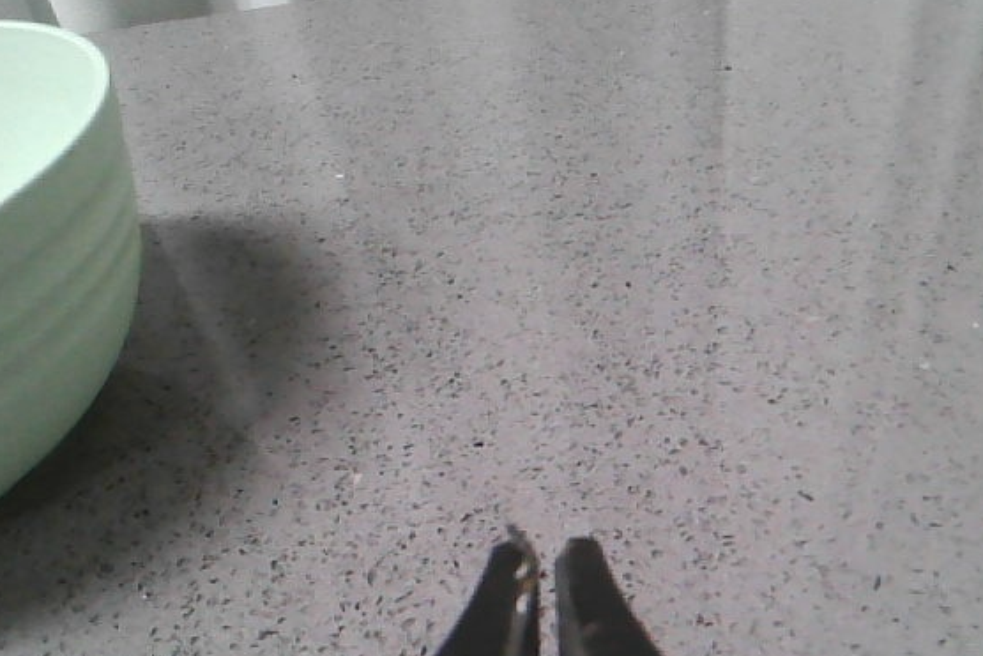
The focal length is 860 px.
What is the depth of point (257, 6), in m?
0.591
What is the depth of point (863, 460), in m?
0.230
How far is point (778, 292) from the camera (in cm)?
28.8
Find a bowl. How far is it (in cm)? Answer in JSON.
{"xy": [30, 244], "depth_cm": 19.2}
